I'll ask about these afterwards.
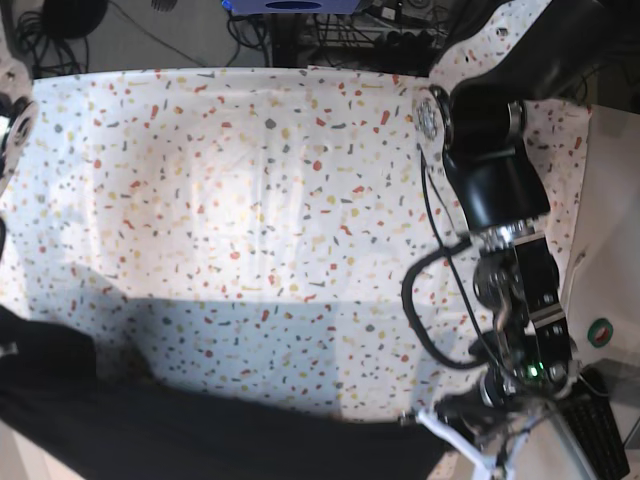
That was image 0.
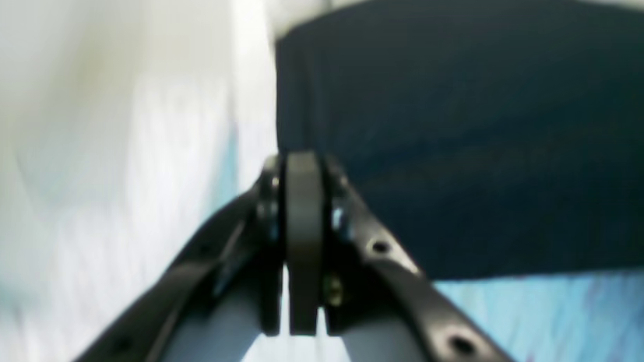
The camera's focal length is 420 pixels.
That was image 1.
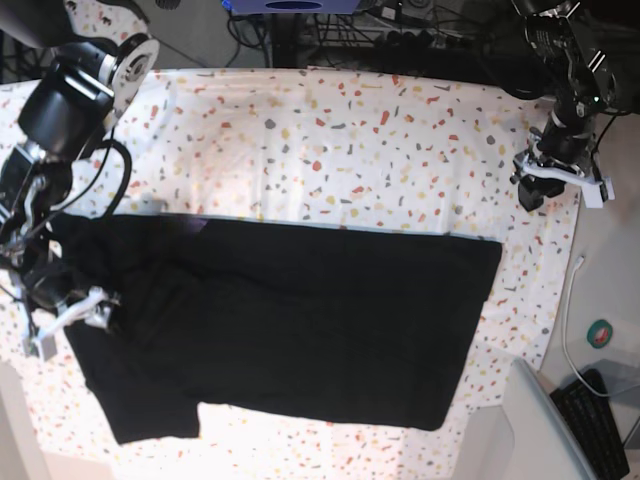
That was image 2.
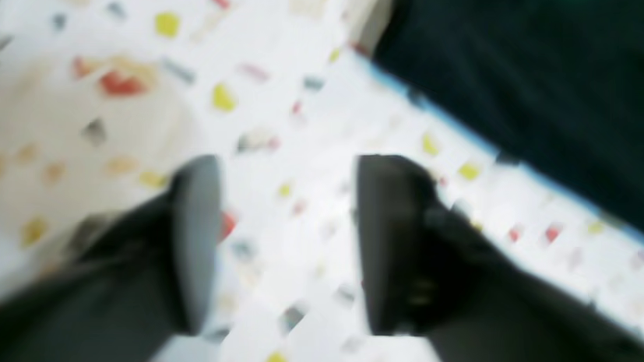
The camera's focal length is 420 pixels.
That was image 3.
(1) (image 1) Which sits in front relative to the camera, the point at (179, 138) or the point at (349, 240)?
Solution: point at (349, 240)
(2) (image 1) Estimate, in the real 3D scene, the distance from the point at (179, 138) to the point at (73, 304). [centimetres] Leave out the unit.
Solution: 20.1
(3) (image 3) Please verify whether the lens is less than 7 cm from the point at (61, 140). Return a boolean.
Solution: False
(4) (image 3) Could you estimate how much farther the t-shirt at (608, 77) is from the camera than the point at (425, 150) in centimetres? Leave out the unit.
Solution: 5.0
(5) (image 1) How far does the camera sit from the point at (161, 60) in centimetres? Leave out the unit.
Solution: 52.9
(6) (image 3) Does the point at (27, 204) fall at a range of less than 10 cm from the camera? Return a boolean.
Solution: False
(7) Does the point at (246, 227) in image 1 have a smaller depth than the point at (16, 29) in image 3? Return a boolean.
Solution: True
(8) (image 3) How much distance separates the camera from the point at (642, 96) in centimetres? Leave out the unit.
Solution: 26.3
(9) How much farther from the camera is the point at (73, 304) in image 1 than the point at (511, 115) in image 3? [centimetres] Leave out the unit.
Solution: 13.2
